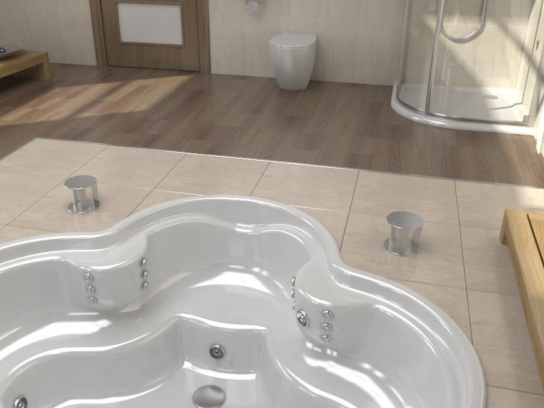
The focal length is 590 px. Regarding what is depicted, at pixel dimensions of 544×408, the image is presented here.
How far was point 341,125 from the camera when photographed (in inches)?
151

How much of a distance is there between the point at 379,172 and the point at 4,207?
1922mm

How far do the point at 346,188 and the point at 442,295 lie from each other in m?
0.94

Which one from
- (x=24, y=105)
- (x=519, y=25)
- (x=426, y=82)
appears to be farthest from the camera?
(x=24, y=105)

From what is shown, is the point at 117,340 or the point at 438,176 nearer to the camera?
the point at 117,340

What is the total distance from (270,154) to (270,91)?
1246 mm

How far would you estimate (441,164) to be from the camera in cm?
329

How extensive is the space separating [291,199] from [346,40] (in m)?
2.16

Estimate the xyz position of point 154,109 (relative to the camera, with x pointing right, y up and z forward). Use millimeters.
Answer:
(-833, 669, 4110)

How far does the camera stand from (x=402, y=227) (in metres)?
2.40

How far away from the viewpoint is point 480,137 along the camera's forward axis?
3.67 meters

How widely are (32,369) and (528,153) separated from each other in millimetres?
2859

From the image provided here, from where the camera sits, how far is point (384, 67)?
15.1 ft

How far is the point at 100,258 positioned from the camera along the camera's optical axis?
250 cm

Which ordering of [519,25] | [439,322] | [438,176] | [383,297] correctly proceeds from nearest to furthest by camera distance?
[439,322] → [383,297] → [438,176] → [519,25]

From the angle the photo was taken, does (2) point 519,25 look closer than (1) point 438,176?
No

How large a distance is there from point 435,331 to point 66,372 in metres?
1.55

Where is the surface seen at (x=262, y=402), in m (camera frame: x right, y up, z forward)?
(-0.04, -0.86, 2.57)

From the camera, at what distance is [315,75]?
4.76 m

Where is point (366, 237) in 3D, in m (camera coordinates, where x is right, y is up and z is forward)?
(0.41, -0.15, 2.58)

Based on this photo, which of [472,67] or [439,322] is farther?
[472,67]

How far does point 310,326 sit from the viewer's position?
2333 millimetres

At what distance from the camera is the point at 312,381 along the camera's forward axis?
7.74ft
